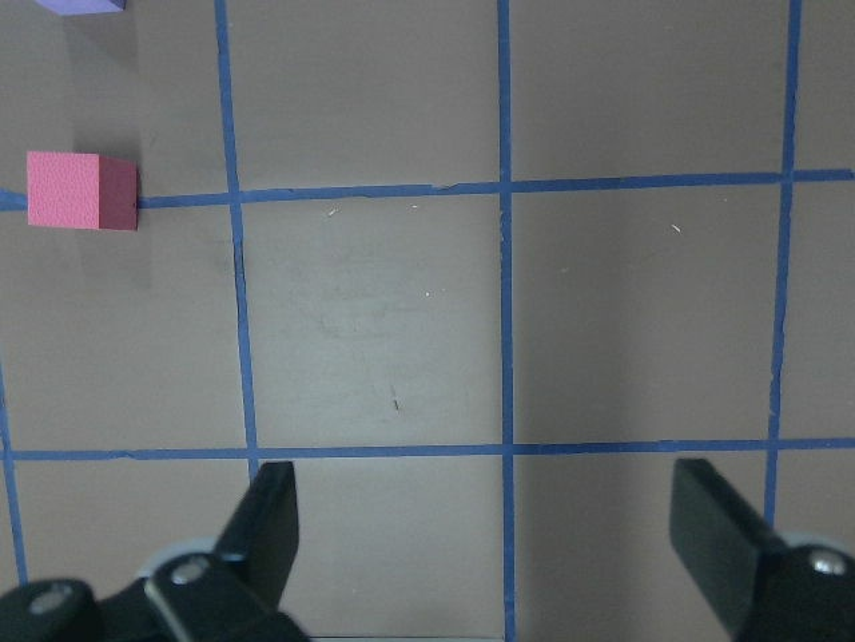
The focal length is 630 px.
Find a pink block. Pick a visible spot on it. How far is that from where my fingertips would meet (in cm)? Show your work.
Where the fingertips would meet: pixel (483, 470), depth ≈ 15.9 cm
Pink block: pixel (75, 190), depth ≈ 50.1 cm
Ahead = object depth - fingertip depth = 50.1 - 15.9 = 34.2 cm
Right of the fingertips ≈ -30.3 cm
Down from the fingertips ≈ -14.2 cm
Distance = sqrt(ahead^2 + right^2 + down^2) = sqrt(34.2^2 + (-30.3)^2 + (-14.2)^2) = 47.8 cm
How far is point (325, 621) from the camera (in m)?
0.610
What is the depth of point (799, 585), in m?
0.093
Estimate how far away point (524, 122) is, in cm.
53.6
